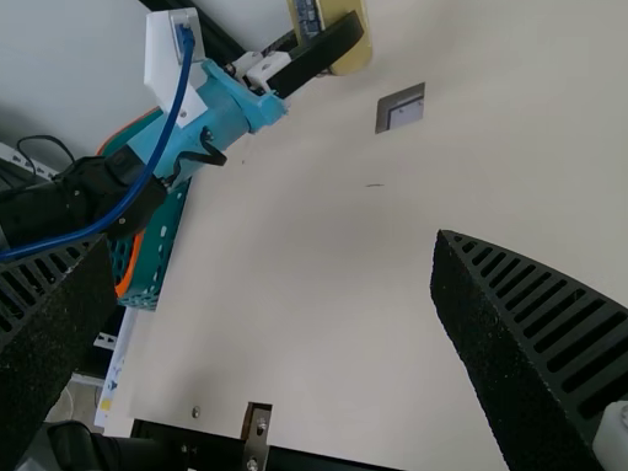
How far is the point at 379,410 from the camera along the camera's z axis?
432 millimetres

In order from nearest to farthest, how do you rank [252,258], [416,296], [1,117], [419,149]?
[416,296] → [419,149] → [252,258] → [1,117]

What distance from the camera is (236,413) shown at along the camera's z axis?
21.31 inches

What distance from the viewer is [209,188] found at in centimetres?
76.5

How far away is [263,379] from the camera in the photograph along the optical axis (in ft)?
1.76

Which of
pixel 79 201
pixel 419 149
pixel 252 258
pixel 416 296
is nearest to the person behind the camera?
pixel 79 201

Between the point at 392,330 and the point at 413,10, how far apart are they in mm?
410

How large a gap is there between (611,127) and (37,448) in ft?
1.92

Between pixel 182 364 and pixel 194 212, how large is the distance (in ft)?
0.81

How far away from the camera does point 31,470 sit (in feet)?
1.39

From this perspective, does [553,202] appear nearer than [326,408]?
Yes

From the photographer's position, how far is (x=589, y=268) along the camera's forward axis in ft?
1.21

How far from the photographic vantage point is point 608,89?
16.40 inches

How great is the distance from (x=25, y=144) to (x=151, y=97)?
0.53 metres

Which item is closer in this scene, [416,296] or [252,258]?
[416,296]

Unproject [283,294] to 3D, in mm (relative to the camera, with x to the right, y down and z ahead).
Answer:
(-37, 70, 569)

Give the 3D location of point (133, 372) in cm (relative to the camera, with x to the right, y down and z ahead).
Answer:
(-27.3, 20.6, 71.4)

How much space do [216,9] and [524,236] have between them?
650 millimetres

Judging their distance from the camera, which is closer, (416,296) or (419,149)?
(416,296)

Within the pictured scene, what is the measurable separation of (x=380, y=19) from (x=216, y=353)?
19.24 inches

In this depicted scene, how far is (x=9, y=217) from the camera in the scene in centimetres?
38.0

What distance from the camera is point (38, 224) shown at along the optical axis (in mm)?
387

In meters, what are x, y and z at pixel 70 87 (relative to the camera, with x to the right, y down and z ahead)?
(-0.551, -0.333, 1.083)
